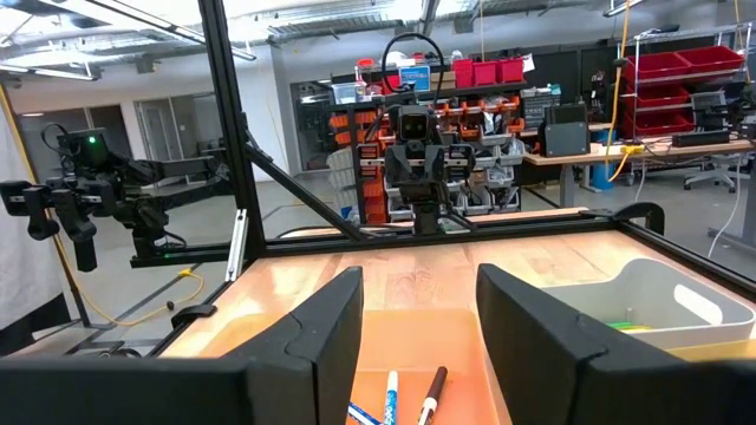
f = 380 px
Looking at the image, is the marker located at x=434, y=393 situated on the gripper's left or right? right
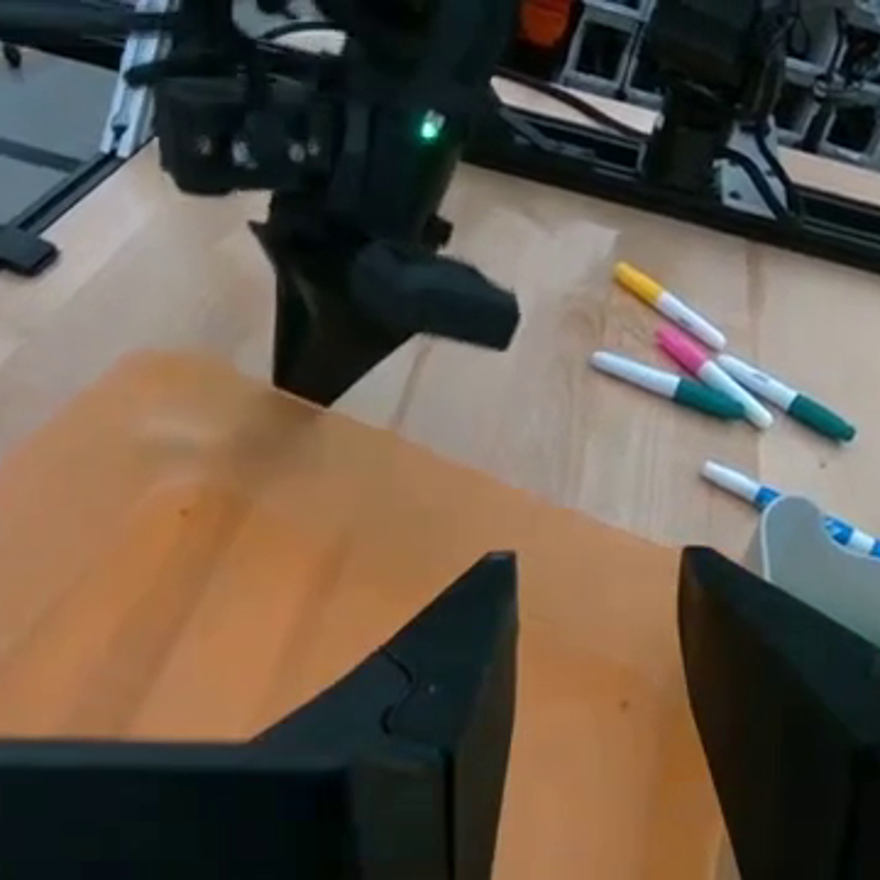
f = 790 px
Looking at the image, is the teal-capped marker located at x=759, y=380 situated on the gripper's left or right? right
